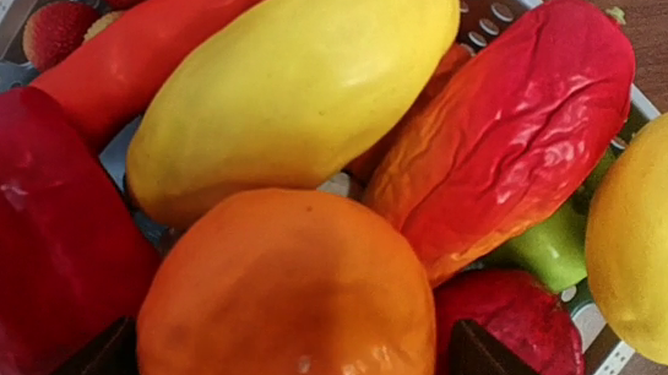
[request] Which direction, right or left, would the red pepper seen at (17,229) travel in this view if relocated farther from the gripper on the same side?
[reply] Left.
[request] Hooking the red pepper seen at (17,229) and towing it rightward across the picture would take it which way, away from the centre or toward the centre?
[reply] Toward the centre.
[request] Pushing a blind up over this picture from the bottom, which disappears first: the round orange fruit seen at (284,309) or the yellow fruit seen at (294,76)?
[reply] The round orange fruit.
